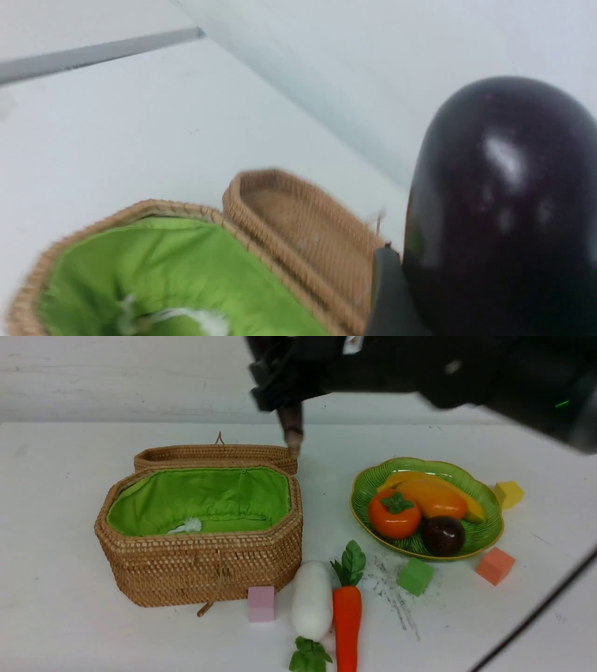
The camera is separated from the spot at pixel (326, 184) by 0.624 m.
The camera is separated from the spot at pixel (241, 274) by 0.367 m.
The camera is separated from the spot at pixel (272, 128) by 0.699 m.
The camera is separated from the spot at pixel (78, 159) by 0.561 m.
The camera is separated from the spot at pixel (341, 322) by 0.341 m.
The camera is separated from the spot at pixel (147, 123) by 0.639 m.
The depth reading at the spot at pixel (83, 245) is 0.312 m.
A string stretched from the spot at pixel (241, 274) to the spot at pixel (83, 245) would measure 0.125 m.
